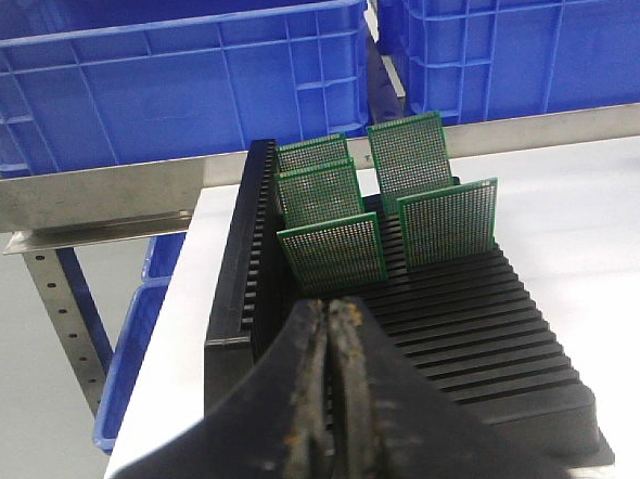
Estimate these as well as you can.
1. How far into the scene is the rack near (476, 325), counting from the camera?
31.2 centimetres, roughly.
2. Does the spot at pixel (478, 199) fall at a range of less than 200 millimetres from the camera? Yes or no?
no
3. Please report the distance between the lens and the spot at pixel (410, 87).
Maybe 58.4 centimetres.
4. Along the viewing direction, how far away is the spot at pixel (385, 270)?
About 35.6 centimetres.
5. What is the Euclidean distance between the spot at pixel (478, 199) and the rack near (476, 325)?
7.6 centimetres
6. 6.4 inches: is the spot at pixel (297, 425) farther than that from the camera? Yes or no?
no
